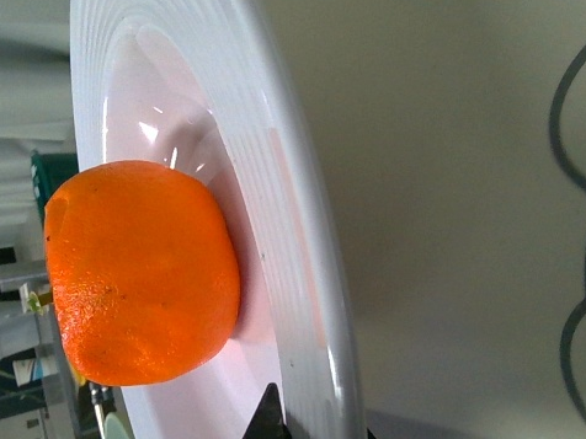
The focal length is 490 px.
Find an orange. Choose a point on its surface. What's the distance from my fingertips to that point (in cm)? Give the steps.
Where the fingertips would meet: at (285, 397), depth ≈ 10.0 cm
Orange: at (143, 266), depth ≈ 13.4 cm
Ahead = object depth - fingertip depth = 13.4 - 10.0 = 3.4 cm
Right of the fingertips ≈ -3.6 cm
Down from the fingertips ≈ -2.8 cm
Distance = √(ahead² + right² + down²) = √(3.4² + (-3.6)² + (-2.8)²) = 5.7 cm
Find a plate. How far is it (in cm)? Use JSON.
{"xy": [223, 124], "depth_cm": 7.9}
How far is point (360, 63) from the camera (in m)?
0.14
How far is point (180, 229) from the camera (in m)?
0.14
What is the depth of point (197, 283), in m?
0.14
